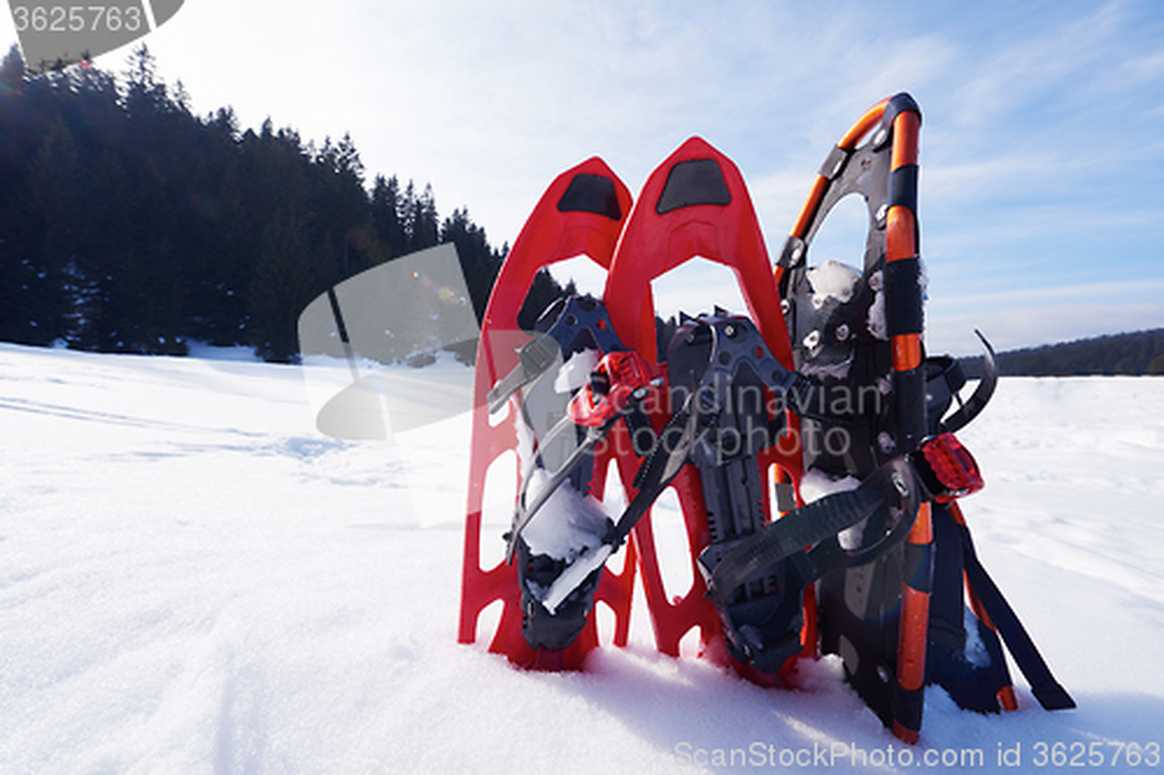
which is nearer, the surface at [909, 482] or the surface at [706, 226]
The surface at [909, 482].
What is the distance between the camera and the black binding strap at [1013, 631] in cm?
61 cm.
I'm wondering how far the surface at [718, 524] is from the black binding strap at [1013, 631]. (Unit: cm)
33 cm.
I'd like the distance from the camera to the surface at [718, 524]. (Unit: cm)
65 cm.
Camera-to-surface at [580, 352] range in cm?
68 cm.
